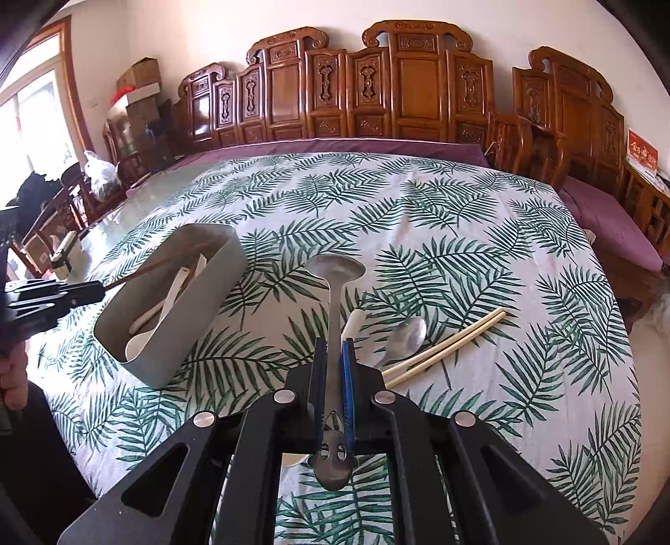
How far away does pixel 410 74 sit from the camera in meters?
0.859

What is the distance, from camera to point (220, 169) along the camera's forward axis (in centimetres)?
66.9

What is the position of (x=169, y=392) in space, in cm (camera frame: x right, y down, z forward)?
(-16.5, 10.9, 20.4)

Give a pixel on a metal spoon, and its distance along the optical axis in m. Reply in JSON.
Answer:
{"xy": [335, 273], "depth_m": 0.177}

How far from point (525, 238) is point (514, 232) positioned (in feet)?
0.070

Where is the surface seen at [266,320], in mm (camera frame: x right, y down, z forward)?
(-69, 38, 259)

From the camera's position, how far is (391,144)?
96.9 centimetres

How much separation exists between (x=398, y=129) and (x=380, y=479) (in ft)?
4.159

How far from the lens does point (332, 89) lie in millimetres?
1033

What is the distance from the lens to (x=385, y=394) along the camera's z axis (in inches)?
3.14

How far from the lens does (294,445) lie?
0.216ft

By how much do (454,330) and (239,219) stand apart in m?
0.371

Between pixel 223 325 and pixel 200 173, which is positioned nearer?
pixel 223 325

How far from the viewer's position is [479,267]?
27.4 centimetres

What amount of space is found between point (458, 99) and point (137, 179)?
2.022 m

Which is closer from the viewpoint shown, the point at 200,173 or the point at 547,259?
the point at 547,259

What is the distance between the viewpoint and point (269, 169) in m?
0.584

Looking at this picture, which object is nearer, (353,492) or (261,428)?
(261,428)
